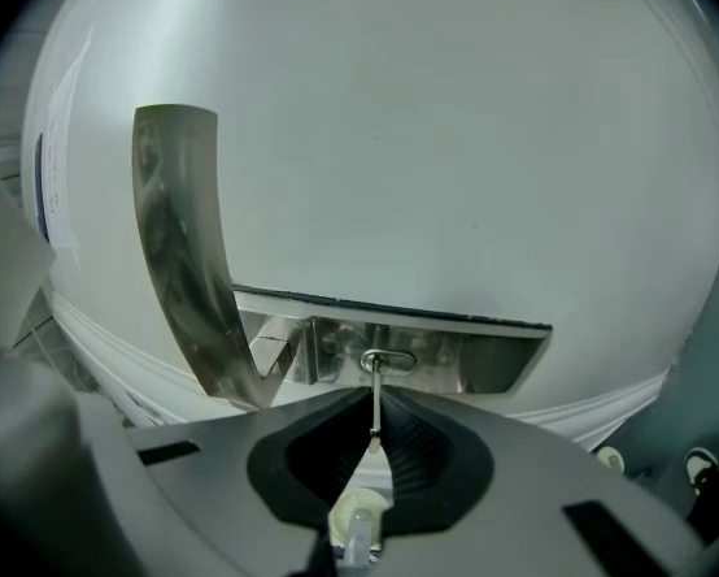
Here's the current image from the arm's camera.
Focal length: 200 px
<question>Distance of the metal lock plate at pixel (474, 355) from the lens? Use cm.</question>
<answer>12.3 centimetres</answer>
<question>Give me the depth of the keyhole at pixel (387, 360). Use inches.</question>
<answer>5.3 inches</answer>
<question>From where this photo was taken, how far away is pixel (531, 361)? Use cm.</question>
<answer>12.8 centimetres</answer>
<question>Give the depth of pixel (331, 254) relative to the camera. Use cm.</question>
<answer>11.1 centimetres</answer>
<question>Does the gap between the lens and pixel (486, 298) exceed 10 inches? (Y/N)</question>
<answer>N</answer>
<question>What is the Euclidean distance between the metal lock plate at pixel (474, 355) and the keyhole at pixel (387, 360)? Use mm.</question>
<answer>63 millimetres</answer>
